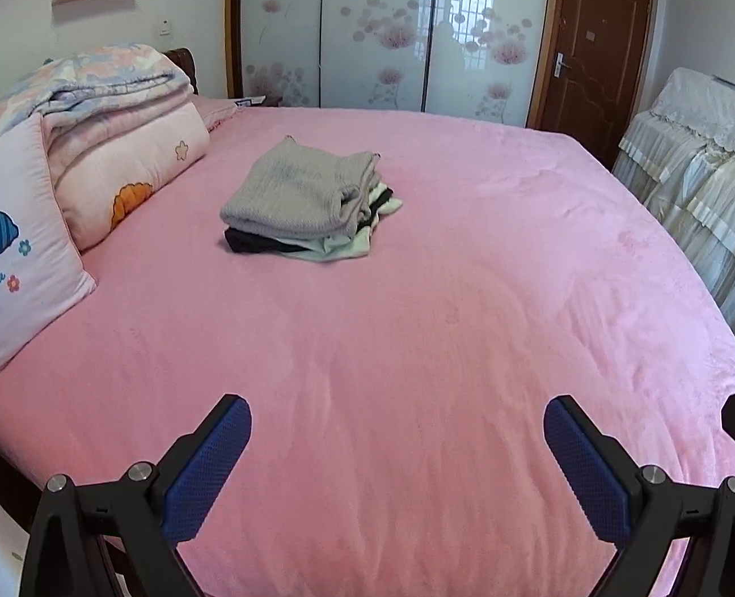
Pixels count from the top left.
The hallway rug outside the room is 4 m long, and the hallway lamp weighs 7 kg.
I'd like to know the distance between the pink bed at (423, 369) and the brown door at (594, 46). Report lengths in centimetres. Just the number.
306.5
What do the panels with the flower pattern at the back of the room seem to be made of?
Frosted glass
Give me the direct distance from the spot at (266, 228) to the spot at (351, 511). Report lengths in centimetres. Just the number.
46.4
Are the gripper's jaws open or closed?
Open
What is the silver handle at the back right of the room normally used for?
It is used to open and close the door.
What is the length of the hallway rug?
The hallway rug is 4 m long.
